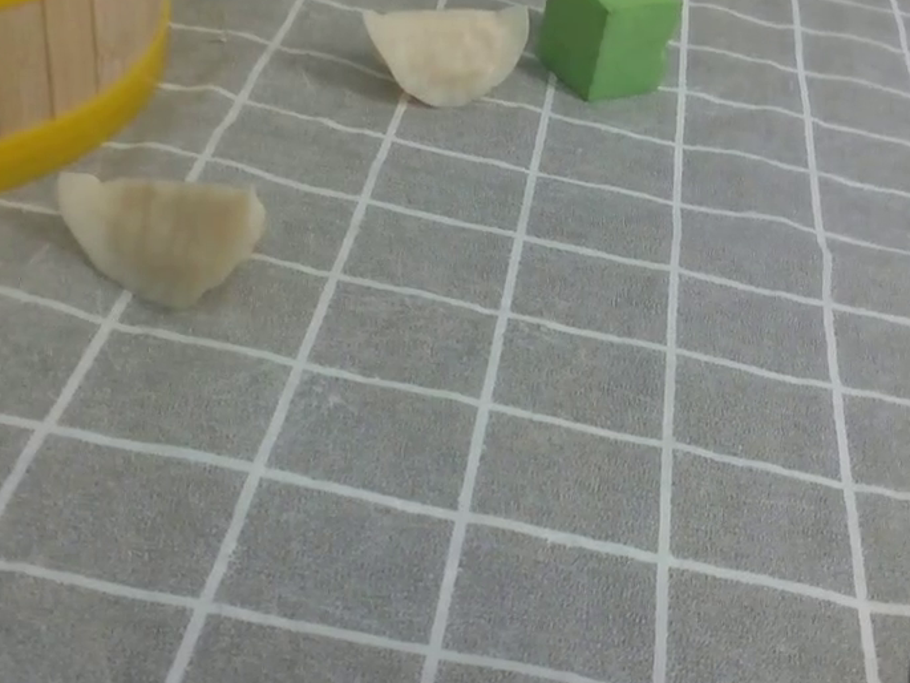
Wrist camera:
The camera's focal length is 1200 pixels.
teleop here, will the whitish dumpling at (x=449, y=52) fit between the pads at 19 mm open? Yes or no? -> no
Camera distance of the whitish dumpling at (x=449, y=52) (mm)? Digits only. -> 429
